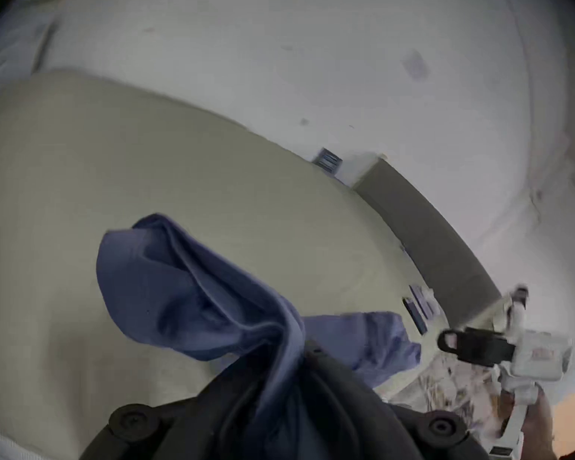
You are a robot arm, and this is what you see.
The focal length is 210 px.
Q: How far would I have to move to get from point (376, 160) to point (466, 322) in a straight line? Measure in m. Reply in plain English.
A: The Euclidean distance from point (376, 160) to point (466, 322) measures 1.14 metres.
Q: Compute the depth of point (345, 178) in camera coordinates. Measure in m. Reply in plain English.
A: The depth of point (345, 178) is 1.46 metres.
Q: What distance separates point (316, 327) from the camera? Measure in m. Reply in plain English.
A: As far as I can tell, point (316, 327) is 0.33 metres from the camera.
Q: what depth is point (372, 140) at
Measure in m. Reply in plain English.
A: Point (372, 140) appears at a camera distance of 1.29 metres.
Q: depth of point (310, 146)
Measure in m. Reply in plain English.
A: Point (310, 146) has a depth from the camera of 1.23 metres.
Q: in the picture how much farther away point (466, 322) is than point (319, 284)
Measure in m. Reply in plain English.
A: From the viewpoint, point (466, 322) is farther than point (319, 284) by approximately 0.22 metres.
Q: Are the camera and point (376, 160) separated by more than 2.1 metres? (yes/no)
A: no
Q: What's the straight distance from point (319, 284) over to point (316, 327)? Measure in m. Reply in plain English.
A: distance from point (319, 284) to point (316, 327) is roughly 0.12 metres
